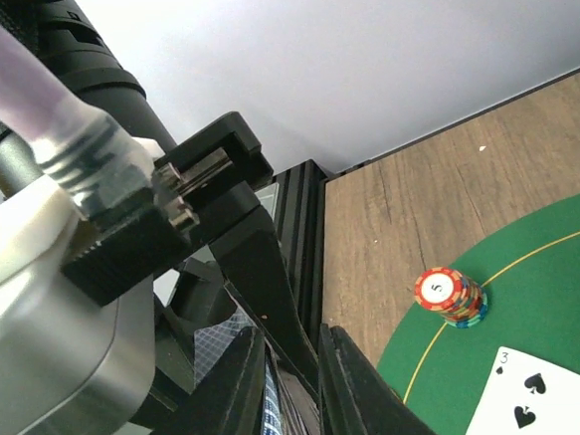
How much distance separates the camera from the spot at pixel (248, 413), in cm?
roughly 6.9 centimetres
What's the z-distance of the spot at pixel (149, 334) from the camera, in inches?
roughly 2.7 inches
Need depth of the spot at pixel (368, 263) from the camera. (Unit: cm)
roughly 43.1 centimetres
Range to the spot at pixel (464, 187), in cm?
roughly 41.1 centimetres
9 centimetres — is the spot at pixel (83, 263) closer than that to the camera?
yes
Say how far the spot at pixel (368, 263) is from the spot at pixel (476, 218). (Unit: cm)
roughly 11.9 centimetres
